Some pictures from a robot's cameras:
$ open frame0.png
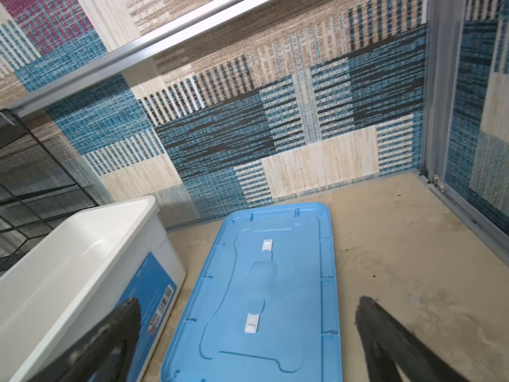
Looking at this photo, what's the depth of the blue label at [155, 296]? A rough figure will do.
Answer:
About 37 cm.
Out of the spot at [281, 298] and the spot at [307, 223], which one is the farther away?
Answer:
The spot at [307, 223] is the more distant one.
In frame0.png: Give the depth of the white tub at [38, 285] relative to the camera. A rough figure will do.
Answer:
38 cm, roughly.
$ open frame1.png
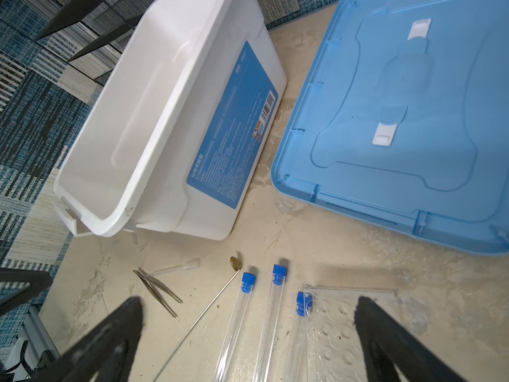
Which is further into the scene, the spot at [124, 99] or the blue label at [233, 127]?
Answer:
It's the spot at [124, 99].
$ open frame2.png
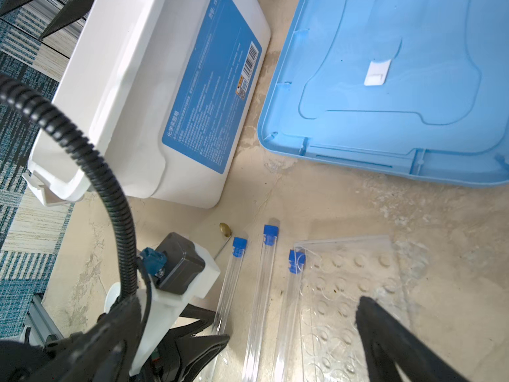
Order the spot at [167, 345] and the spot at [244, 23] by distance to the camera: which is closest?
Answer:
The spot at [167, 345] is closer to the camera.
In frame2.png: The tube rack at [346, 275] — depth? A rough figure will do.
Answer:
20 cm or so.
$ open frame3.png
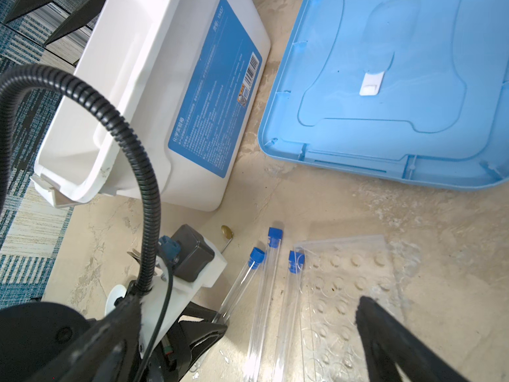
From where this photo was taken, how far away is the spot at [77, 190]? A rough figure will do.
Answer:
Maybe 18 cm.
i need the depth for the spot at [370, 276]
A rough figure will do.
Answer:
20 cm.
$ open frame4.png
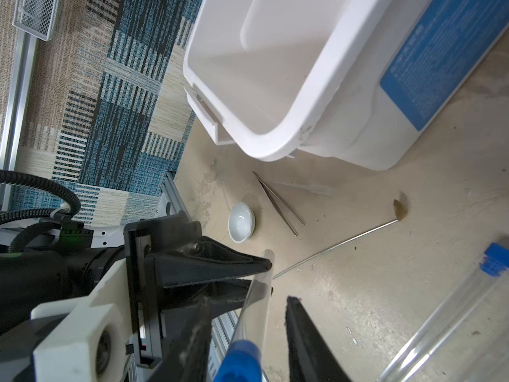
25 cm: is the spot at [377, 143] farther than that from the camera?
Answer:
no
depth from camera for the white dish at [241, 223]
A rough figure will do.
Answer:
The depth is 40 cm.
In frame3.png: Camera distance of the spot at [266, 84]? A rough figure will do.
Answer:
Around 34 cm.
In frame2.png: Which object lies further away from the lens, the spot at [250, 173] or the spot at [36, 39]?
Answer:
Looks like the spot at [36, 39].
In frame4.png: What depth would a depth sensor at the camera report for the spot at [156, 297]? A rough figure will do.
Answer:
It's about 16 cm away.
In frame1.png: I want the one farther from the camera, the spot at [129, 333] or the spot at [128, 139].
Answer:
That would be the spot at [128, 139].
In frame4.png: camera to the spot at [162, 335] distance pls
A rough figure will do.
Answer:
The camera is 16 cm from the spot at [162, 335].
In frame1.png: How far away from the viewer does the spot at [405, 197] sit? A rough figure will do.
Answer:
About 23 cm from the camera.
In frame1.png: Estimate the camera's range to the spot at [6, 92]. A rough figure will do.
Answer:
It's roughly 56 cm from the lens.
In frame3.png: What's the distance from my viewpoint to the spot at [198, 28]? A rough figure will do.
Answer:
Approximately 23 cm.
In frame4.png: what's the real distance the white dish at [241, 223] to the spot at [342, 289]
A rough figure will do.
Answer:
Roughly 19 cm in a straight line.
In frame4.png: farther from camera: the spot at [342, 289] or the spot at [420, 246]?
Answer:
Looks like the spot at [342, 289].
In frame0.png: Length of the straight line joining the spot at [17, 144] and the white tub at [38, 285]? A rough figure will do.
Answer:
Looks like 37 cm.
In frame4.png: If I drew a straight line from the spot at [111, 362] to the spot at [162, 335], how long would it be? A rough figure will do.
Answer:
Best guess: 6 cm.
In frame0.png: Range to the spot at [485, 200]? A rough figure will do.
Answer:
About 40 cm from the camera.
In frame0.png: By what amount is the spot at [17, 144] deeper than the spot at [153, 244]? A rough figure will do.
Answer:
It's 16 cm deeper.
